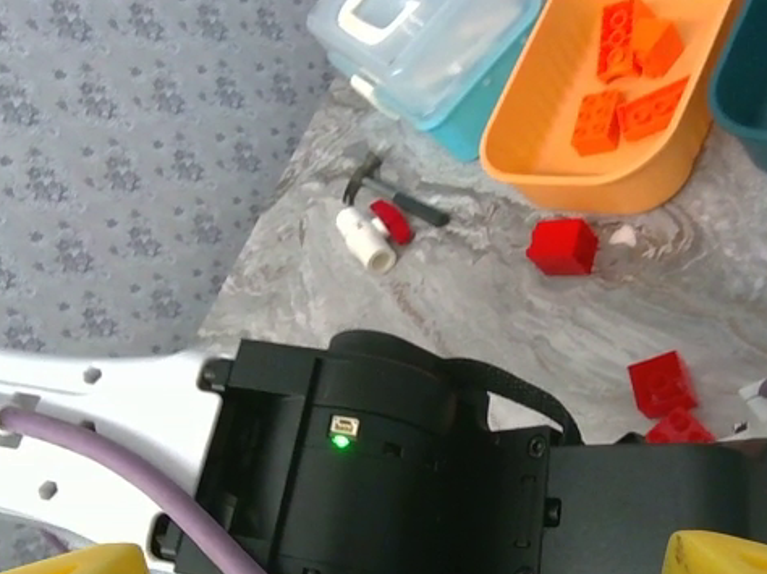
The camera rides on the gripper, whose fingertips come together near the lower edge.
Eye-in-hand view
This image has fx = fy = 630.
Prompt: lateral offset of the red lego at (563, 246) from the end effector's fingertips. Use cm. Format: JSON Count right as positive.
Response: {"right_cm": 12.1}

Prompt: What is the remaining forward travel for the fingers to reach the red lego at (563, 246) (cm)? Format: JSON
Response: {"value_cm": 37.3}

